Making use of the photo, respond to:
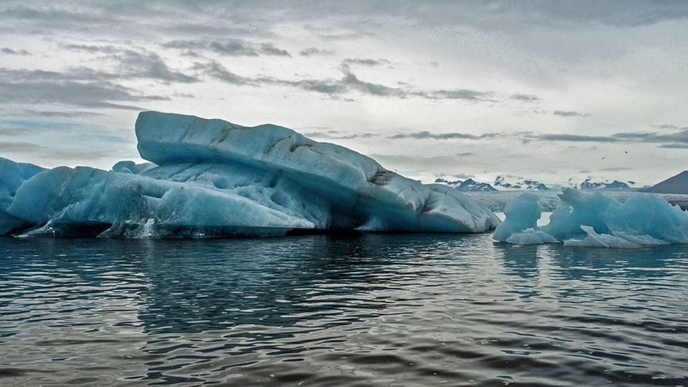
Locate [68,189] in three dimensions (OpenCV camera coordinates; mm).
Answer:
(-11889, -160, 25672)

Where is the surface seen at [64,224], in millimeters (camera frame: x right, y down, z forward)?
(-12320, 1349, 26219)

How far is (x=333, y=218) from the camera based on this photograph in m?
32.0

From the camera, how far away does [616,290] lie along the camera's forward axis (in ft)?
34.0

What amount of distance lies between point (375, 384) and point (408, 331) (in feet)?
6.85

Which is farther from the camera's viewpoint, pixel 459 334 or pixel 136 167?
pixel 136 167

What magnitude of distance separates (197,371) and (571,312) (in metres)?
5.33

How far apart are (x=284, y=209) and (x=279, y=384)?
2150 cm

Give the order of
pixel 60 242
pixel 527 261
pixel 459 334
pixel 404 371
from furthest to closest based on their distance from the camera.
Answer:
pixel 60 242, pixel 527 261, pixel 459 334, pixel 404 371

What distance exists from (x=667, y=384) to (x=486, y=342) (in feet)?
6.07

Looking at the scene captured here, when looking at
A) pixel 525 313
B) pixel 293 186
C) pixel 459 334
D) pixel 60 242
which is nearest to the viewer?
pixel 459 334

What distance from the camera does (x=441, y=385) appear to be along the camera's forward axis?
4.95 m

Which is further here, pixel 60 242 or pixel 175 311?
pixel 60 242

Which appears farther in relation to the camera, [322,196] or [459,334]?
[322,196]

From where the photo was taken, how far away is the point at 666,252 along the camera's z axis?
61.7 ft

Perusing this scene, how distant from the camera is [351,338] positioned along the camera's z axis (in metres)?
6.59

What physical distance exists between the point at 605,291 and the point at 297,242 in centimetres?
1445

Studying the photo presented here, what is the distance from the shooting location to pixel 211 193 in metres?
23.4

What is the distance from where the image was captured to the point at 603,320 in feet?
25.0

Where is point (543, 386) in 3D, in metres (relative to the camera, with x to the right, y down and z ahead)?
(1.64, 1.59, 4.88)

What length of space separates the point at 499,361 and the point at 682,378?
1.53m

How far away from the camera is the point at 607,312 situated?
817cm

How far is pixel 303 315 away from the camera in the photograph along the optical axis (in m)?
8.03
